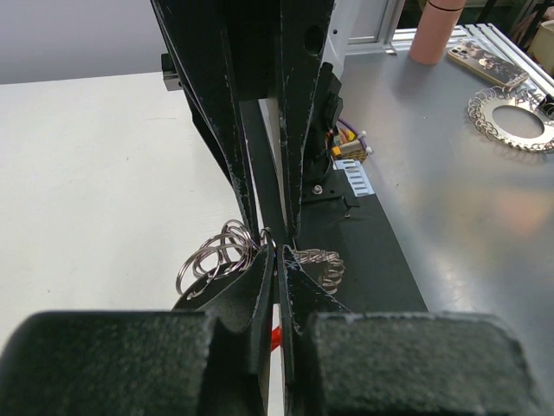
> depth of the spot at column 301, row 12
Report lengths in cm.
11.7cm
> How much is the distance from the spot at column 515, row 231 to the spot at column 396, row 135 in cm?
22.3cm
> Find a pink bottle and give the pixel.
column 437, row 30
